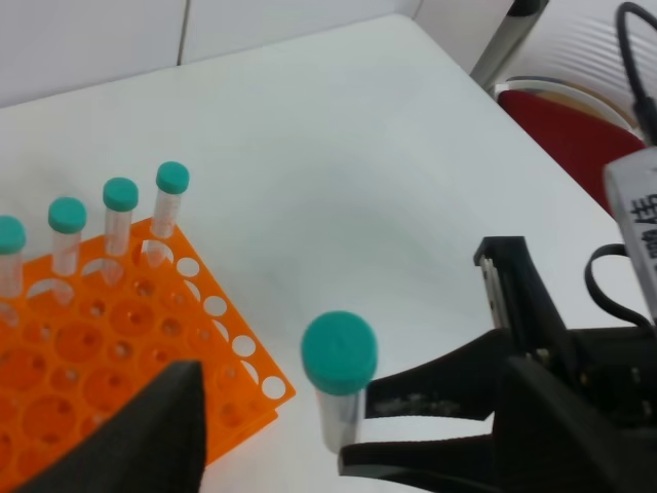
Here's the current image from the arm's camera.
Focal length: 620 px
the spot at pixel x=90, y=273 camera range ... 408 millimeters
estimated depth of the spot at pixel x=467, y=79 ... 824 millimeters
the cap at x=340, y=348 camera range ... 158 millimeters
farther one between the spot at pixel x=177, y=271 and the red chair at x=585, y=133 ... the red chair at x=585, y=133
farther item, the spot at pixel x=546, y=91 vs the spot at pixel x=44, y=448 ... the spot at pixel x=546, y=91
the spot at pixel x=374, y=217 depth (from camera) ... 608 millimeters
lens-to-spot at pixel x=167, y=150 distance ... 561 millimeters
